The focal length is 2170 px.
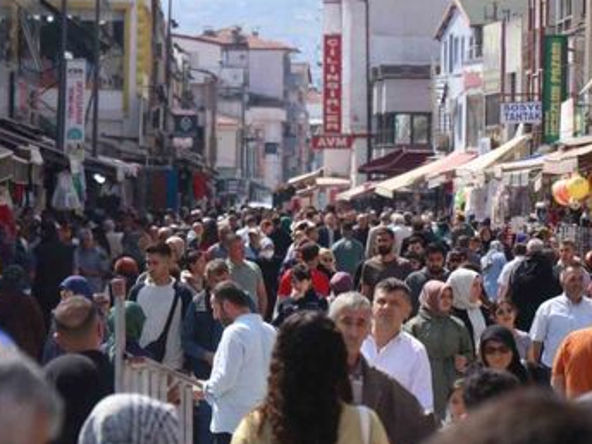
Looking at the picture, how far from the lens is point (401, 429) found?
9.36 m

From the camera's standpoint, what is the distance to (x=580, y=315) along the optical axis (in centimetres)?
1427

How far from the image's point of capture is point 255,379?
11.7 metres

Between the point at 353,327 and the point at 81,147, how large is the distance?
126 ft

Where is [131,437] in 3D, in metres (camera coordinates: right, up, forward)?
(-0.47, -0.62, 6.25)

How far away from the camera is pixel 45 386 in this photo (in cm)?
424

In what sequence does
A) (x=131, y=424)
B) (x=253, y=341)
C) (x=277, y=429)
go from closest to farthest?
(x=131, y=424) < (x=277, y=429) < (x=253, y=341)

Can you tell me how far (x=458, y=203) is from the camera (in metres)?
54.4

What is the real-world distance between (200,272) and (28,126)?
29.4m

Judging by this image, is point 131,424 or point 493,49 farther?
point 493,49

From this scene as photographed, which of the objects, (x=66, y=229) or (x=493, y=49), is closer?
(x=66, y=229)

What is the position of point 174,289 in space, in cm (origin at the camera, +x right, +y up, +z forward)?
(-88, -49, 1567)

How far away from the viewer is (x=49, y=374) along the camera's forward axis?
8.55 meters

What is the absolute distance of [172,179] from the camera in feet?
236

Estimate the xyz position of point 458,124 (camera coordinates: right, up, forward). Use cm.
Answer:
(580, 347, 7727)

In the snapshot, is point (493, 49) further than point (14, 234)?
Yes

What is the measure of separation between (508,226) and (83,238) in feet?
51.8

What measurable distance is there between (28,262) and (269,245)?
9.12ft

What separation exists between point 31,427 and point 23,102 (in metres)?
43.9

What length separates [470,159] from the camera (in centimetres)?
6622

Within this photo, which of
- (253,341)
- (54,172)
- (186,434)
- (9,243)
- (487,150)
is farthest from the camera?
(487,150)

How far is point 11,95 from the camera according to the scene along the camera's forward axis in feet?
147

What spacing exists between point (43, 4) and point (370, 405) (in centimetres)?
4979
